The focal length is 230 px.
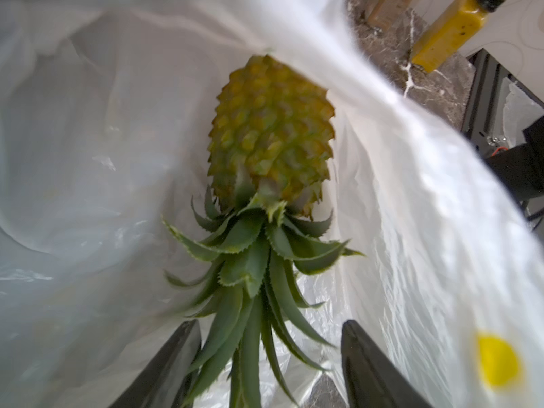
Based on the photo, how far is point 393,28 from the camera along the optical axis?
39.1 cm

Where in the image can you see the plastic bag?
(52,176)

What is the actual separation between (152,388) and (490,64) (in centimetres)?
68.2

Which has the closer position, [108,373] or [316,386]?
[108,373]

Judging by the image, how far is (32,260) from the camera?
165mm

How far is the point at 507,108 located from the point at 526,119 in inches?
1.82

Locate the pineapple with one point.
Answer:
(270, 134)

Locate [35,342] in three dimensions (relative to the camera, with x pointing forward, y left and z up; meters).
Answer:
(0.154, 0.163, -0.089)

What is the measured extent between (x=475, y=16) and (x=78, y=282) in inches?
20.30

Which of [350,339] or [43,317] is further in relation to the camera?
[43,317]

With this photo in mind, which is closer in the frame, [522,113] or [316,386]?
[316,386]

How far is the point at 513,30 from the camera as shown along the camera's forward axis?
0.430 metres

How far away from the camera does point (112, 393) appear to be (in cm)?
15.9

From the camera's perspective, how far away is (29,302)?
158 millimetres

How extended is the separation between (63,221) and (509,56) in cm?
74.9

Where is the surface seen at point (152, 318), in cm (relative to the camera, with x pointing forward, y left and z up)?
(17.8, 9.4, -8.4)

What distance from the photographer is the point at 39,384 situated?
0.490 ft

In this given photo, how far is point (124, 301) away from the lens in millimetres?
176

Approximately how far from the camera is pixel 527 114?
0.438 meters
